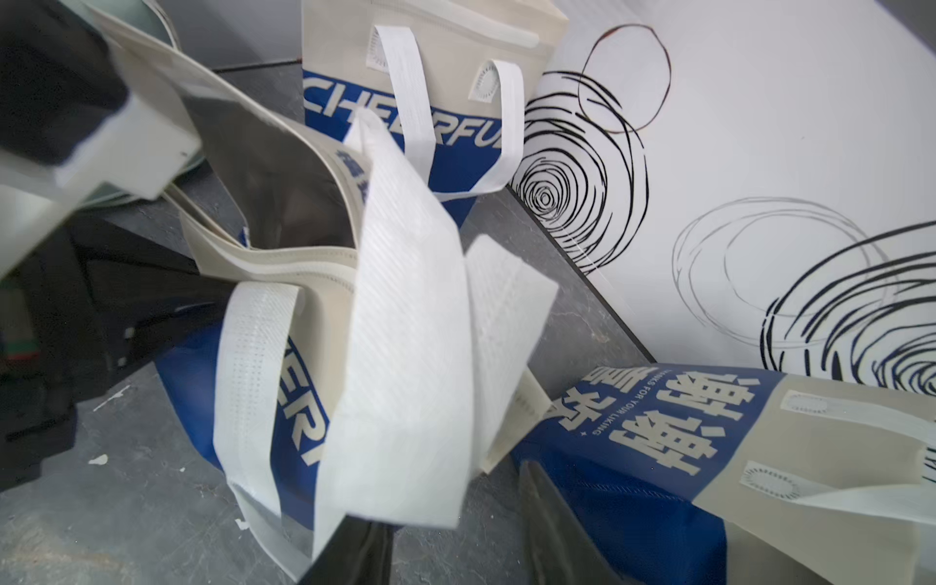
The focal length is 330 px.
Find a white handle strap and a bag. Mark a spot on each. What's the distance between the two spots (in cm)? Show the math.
White handle strap: at (765, 482), depth ≈ 20.7 cm
Bag: at (391, 57), depth ≈ 22.3 cm
Gap in the image plane ≈ 35.6 cm
Depth gap = 22.3 - 20.7 = 1.6 cm
Straight-line distance = sqrt(gap in the image plane^2 + depth gap^2) = sqrt(35.6^2 + 1.6^2) = 35.6 cm
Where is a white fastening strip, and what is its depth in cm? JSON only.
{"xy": [836, 409], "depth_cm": 24.0}
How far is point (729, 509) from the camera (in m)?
0.19
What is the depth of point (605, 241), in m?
0.54
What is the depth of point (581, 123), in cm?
49.1
